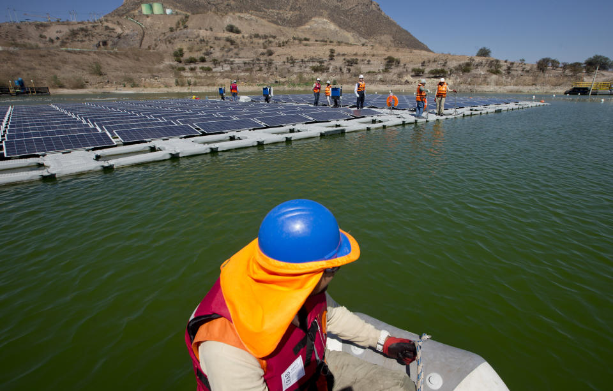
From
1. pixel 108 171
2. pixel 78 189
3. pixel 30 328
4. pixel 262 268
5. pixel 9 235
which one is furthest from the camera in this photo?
pixel 108 171

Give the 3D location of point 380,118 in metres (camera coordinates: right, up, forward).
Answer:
(5.03, 5.18, 18.88)

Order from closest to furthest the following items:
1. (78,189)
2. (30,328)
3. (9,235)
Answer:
(30,328)
(9,235)
(78,189)

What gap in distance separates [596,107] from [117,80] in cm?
7489

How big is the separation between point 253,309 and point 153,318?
3489mm

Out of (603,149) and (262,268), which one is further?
(603,149)

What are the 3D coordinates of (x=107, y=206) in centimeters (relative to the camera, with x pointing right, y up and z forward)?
(-522, -30, 732)

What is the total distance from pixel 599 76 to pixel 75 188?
307ft

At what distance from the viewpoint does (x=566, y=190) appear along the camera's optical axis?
27.3 feet

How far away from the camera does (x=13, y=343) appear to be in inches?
146

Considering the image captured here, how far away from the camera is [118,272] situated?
16.3 ft

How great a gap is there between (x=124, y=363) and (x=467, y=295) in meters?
5.02

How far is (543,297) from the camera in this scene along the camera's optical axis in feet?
14.5

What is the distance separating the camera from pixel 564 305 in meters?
4.27

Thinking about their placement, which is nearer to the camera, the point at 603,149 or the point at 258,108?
the point at 603,149

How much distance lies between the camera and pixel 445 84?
65.8 feet

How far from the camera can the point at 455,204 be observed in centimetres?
742

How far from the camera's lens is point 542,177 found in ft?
30.7

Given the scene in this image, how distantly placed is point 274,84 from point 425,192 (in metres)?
57.2

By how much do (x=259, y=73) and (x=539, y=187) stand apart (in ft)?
225

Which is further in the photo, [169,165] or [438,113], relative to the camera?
[438,113]

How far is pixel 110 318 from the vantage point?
411 centimetres

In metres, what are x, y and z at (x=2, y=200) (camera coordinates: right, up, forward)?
(-8.44, -0.14, 7.76)
